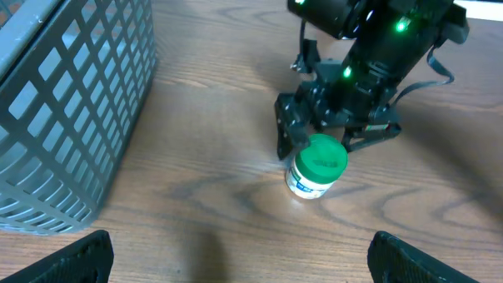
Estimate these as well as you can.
distance from camera to the jar at <318, 165> (mm) = 334
end effector lateral offset to the jar at <318, 165> (mm; use signs: + is right) = 99
